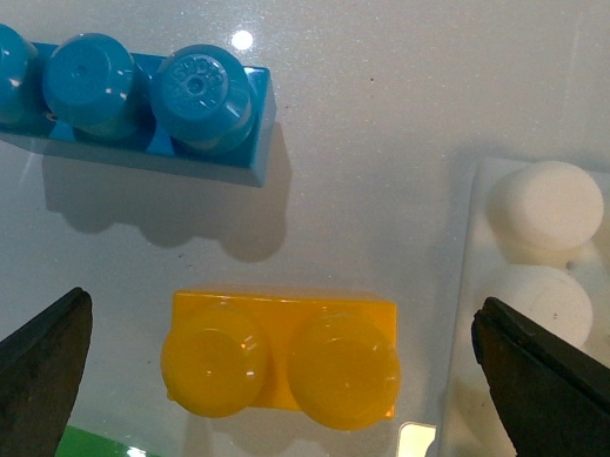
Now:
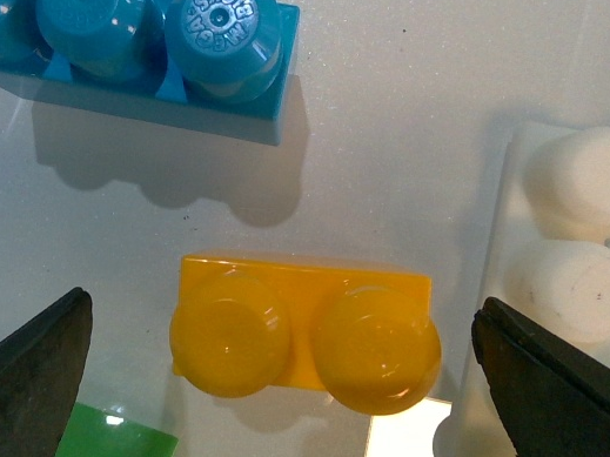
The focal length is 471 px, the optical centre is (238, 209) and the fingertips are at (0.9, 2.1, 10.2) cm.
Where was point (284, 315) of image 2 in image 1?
[263, 342]
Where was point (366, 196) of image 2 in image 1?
[346, 230]
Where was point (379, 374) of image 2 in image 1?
[344, 392]
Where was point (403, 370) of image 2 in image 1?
[366, 389]
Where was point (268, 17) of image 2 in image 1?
[238, 82]
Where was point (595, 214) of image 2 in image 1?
[546, 240]
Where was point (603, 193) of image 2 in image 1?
[552, 221]
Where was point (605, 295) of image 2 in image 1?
[560, 314]
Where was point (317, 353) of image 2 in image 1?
[291, 375]
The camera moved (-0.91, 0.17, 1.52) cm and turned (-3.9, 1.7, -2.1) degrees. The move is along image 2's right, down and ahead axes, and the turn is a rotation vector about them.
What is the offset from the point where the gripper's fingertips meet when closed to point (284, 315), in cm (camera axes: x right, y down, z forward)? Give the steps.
In image 1: (263, 342)
Lens distortion: small
Without the rotation = (263, 342) rotated by (3.9, -1.7, 2.1) degrees = (244, 308)
Parallax in x = 244 - 284 = -40 px
Pixels from centre = 244 - 238 = 6 px
Depth = (focal length * move right - pixels from centre * move ahead) / parallax = (471 * (-0.91) - 6 * 1.52) / (-40) = (-428.61 - 9.12) / (-40) = -437.73 / (-40) = 10.9 cm
Right of the camera = (x - centre x) * depth / focal length = (284 - 238) * 10.9 / 471 = 1.1 cm
Down from the camera = (y - centre y) * depth / focal length = (315 - 209) * 10.9 / 471 = 2.5 cm
Offset = (right, down, depth) - fingertips = (1.1, 2.5, 10.9) - (0.9, 2.1, 10.2) = (0.2, 0.4, 0.7) cm
Would closing now pinch that exact spot? yes
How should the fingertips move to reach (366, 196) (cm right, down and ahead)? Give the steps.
In image 1: (346, 230)
Lens distortion: small
Without the rotation = (346, 230) rotated by (3.9, -1.7, 2.1) degrees = (331, 202)
Parallax in x = 331 - 366 = -35 px
Pixels from centre = 331 - 238 = 93 px
Depth = (focal length * move right - pixels from centre * move ahead) / parallax = (471 * (-0.91) - 93 * 1.52) / (-35) = (-428.61 - 141.36) / (-35) = -569.97 / (-35) = 16.3 cm
Right of the camera = (x - centre x) * depth / focal length = (366 - 238) * 16.3 / 471 = 4.4 cm
Down from the camera = (y - centre y) * depth / focal length = (196 - 209) * 16.3 / 471 = -0.4 cm
Offset = (right, down, depth) - fingertips = (4.4, -0.4, 16.3) - (0.9, 2.1, 10.2) = (3.5, -2.5, 6.1) cm
Would closing now pinch that exact spot? no
